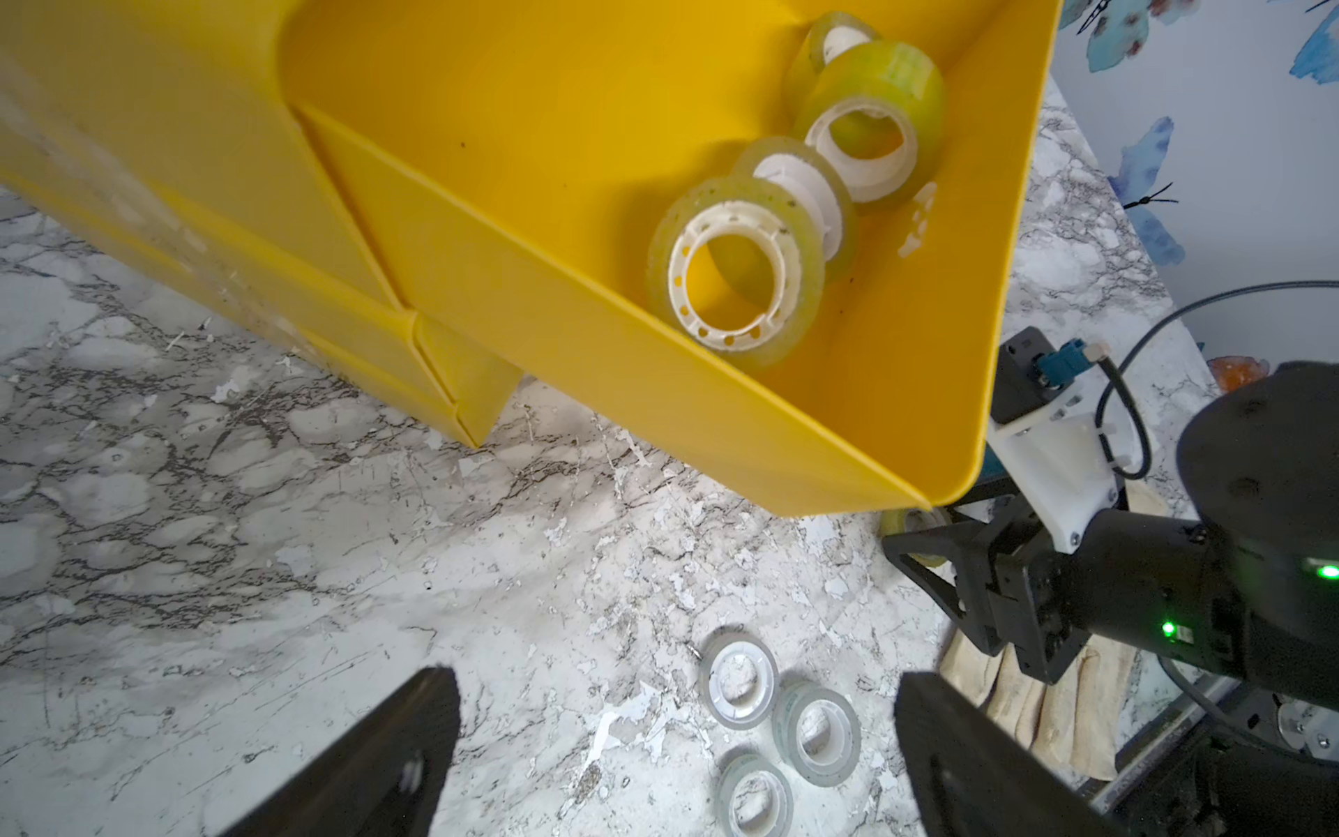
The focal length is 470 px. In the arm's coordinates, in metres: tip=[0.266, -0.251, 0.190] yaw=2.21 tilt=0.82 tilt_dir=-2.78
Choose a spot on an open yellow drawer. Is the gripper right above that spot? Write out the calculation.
Open yellow drawer: at (723, 406)
Going straight down, the gripper lands at: (585, 625)
Error right in the image ≈ 0.004 m
Error up in the image ≈ 0.051 m
Image right, in the arm's axes = (cos(yaw), sin(yaw)) = (cos(2.21), sin(2.21)) = (-0.597, 0.803)
Image up, in the arm's axes = (-sin(yaw), cos(yaw)) = (-0.803, -0.597)
Move = error right * image right + error up * image up = 0.004 * (-0.597, 0.803) + 0.051 * (-0.803, -0.597) = (-0.043, -0.027) m
New position = tip + move = (0.266, -0.251) + (-0.043, -0.027) = (0.223, -0.278) m
Length of the move = sqrt((-0.043)^2 + (-0.027)^2) = 0.051 m
Lined up (within 0.02 m)? 0.051 >= 0.02, so no
